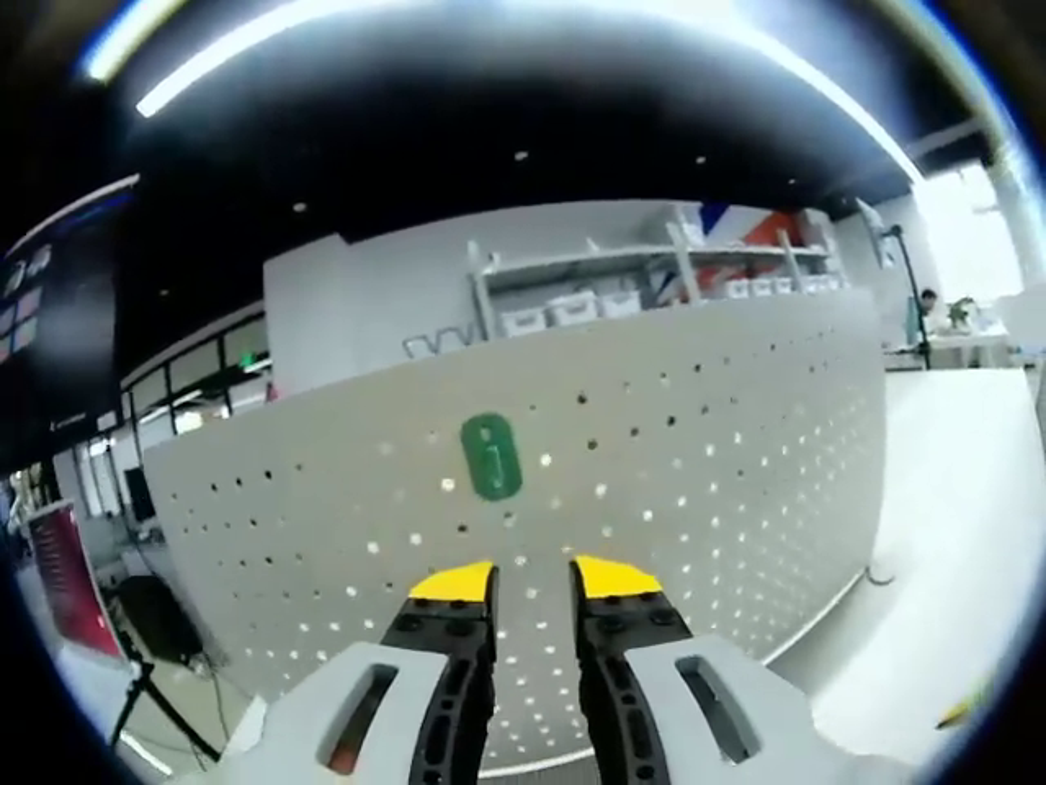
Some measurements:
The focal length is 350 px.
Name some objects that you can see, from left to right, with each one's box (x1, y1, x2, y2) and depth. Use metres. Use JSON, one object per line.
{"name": "white pegboard", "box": [145, 289, 884, 770], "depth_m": 0.198}
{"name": "green plastic tag", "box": [461, 414, 523, 500], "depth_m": 0.172}
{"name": "metal shelf rack", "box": [469, 213, 830, 340], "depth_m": 2.238}
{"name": "white storage bin", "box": [500, 307, 548, 337], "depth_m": 2.067}
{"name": "white storage bin", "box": [548, 291, 600, 325], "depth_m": 2.068}
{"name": "white storage bin", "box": [600, 291, 642, 319], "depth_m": 2.220}
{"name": "white storage bin", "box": [722, 280, 750, 299], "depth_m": 2.467}

